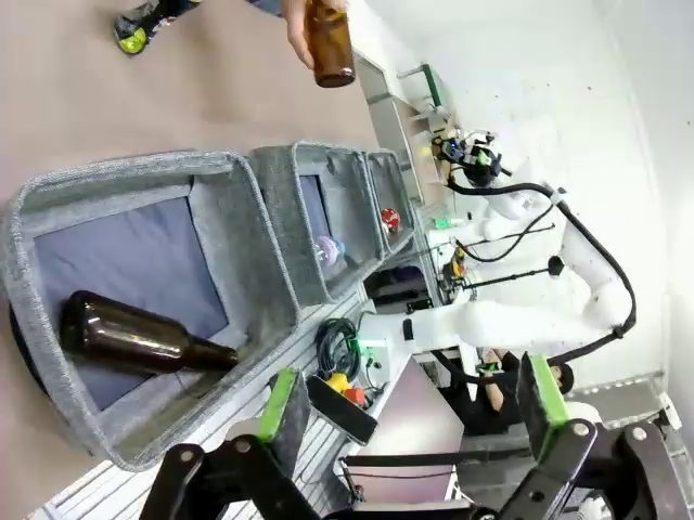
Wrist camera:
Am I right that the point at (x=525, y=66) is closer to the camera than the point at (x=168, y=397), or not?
no
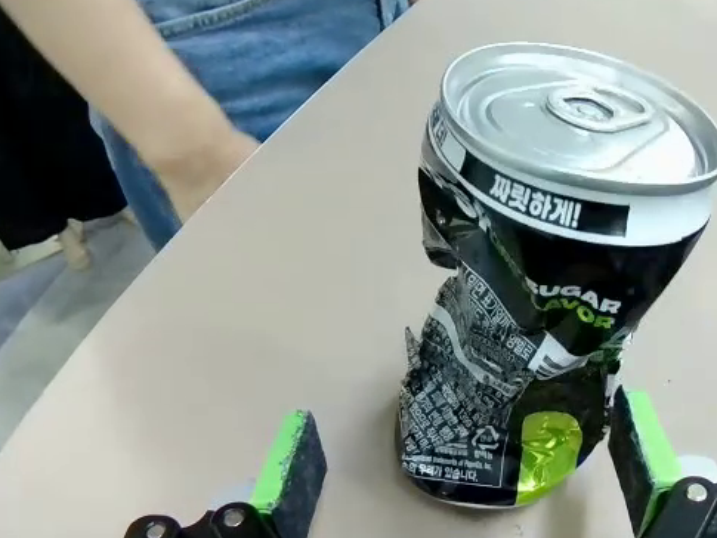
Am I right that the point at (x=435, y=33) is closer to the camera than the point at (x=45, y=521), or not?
no
